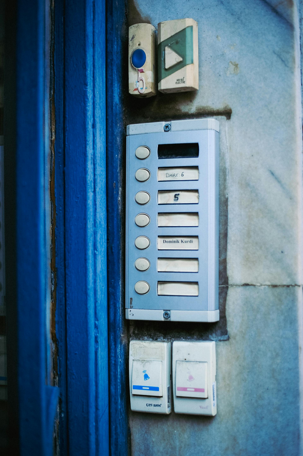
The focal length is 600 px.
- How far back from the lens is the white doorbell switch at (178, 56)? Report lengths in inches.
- About 26.5 inches.
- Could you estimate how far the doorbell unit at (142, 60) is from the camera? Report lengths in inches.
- About 27.0 inches.
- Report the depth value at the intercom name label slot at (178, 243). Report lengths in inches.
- About 26.6 inches.
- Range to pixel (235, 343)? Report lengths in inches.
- About 26.9 inches.
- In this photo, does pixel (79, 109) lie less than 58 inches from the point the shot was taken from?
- Yep.
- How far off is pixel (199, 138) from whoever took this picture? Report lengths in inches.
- About 26.6 inches.
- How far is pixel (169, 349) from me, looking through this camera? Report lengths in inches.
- About 27.1 inches.
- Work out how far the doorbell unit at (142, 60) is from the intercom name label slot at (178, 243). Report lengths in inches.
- About 8.3 inches.
